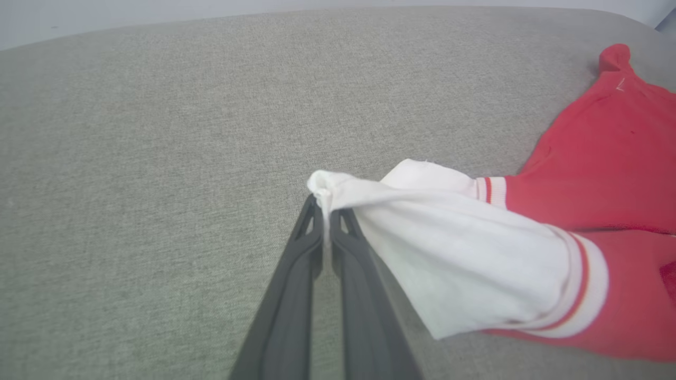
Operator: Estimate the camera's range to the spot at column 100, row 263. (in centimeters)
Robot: 13.9 cm.
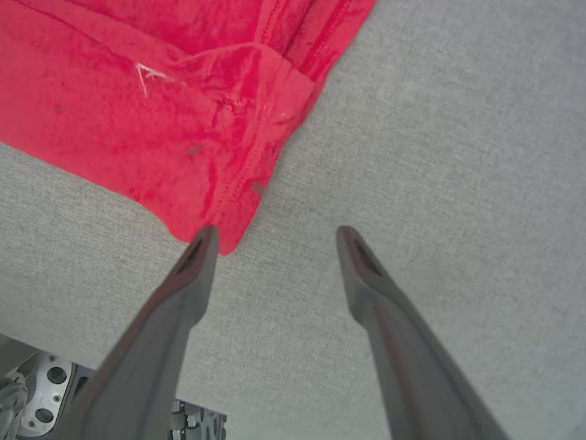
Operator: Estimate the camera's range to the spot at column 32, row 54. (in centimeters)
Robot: 14.3 cm.
